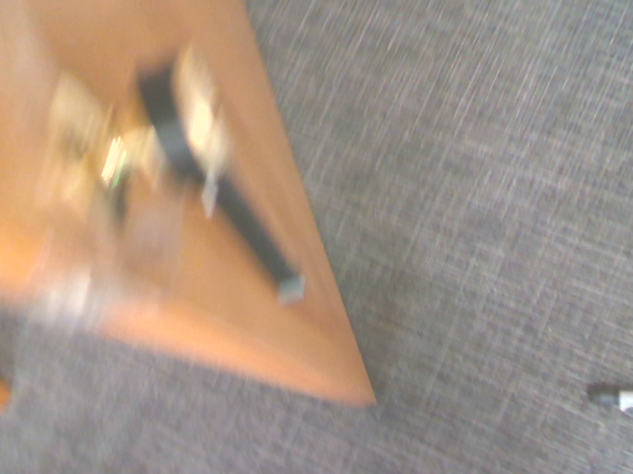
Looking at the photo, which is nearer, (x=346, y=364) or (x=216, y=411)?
(x=346, y=364)

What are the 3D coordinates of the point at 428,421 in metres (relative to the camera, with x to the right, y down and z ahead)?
(0.176, 0.290, 1.178)

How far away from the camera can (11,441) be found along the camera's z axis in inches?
50.92

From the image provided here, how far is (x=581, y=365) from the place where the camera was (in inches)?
45.61

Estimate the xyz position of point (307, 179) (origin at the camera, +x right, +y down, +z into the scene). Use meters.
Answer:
(-0.016, -0.101, 1.312)

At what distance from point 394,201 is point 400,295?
0.163 metres

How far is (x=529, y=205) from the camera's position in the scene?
48.54 inches

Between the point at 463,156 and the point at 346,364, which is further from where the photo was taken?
the point at 463,156

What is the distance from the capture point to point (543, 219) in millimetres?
1223

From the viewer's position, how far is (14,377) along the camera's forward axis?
132.0 centimetres

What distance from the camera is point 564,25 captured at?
1.297 meters

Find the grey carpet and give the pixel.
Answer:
[523, 205]

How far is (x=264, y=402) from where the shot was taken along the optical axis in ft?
4.038

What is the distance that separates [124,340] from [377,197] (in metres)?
0.499

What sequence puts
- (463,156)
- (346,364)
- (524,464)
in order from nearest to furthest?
(346,364), (524,464), (463,156)

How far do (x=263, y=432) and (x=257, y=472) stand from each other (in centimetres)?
6.2

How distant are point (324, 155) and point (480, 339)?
41.2cm

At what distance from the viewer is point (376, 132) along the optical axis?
131.0 centimetres
